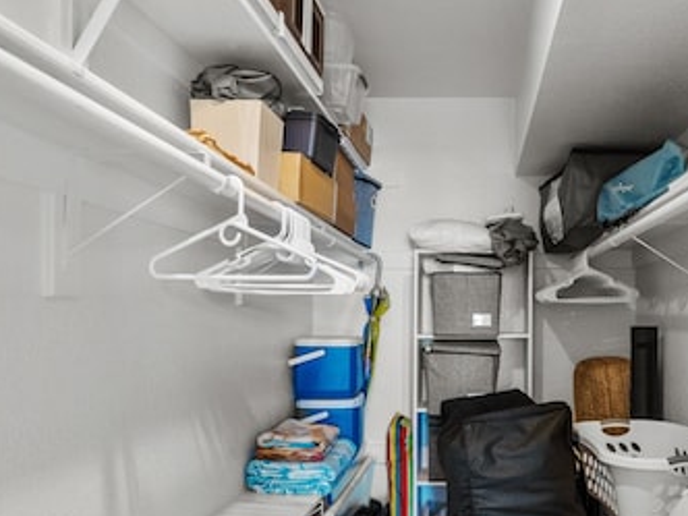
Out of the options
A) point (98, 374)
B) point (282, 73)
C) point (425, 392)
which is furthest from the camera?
point (425, 392)

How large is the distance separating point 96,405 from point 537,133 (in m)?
1.53

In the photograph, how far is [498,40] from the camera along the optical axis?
187cm

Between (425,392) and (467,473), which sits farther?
(425,392)

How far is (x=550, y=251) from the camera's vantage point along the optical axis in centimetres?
199

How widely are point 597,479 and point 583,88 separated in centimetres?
118

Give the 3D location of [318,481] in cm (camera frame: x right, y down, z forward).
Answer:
(-7, 72, 151)

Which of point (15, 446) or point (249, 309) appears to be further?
point (249, 309)

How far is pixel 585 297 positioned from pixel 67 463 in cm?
192

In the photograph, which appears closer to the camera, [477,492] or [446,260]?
[477,492]

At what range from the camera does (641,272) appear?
6.28ft

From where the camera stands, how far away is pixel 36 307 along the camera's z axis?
3.12 ft

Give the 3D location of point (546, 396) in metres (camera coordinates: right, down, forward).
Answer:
(0.96, 0.65, 2.00)

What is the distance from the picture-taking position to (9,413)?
0.88 meters

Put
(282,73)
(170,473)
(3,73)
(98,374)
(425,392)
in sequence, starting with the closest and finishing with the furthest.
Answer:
1. (3,73)
2. (98,374)
3. (170,473)
4. (282,73)
5. (425,392)

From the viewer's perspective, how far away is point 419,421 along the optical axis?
203cm

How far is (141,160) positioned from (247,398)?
0.88 metres

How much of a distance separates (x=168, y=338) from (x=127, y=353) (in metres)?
0.16

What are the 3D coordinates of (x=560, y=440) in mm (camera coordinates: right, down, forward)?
(711, 598, 1359)

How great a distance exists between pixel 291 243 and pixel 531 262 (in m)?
1.34

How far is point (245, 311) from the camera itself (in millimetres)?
1710

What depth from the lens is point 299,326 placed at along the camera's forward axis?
7.17 feet

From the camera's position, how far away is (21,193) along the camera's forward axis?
955mm
